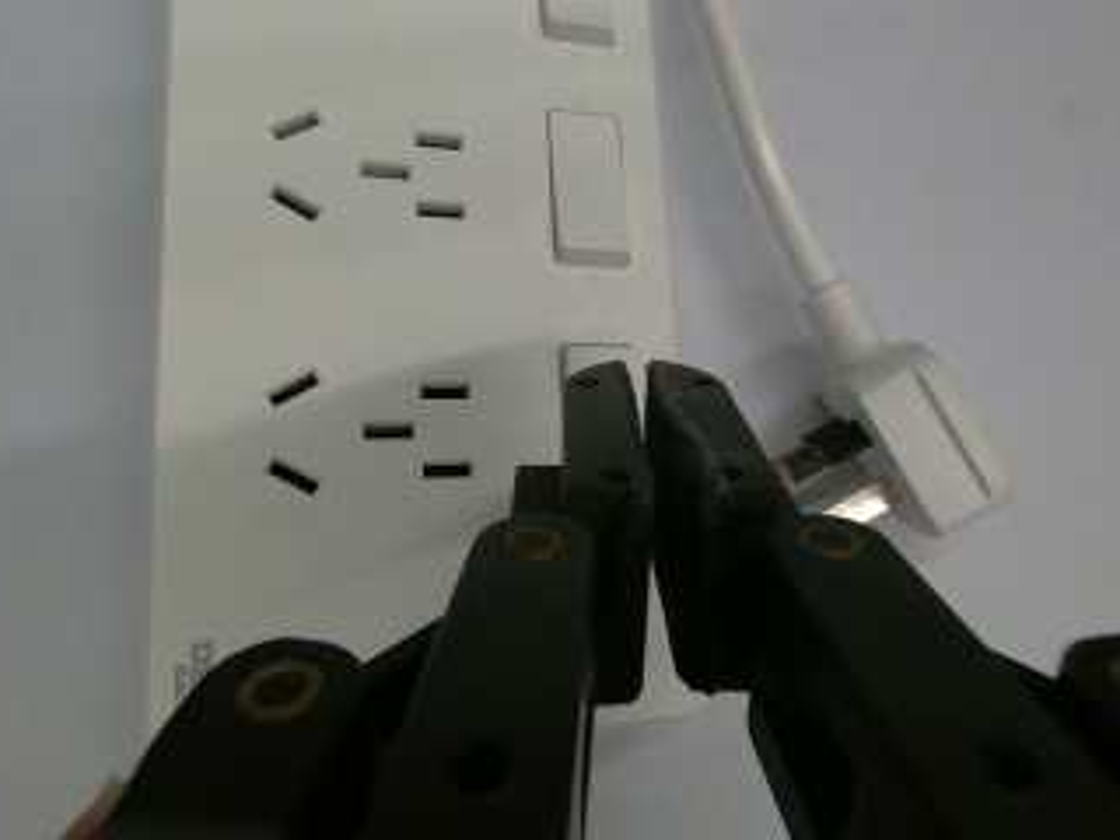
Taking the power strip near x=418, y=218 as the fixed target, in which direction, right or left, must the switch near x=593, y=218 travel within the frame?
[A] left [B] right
[A] left

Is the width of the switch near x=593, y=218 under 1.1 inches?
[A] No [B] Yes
[B] Yes

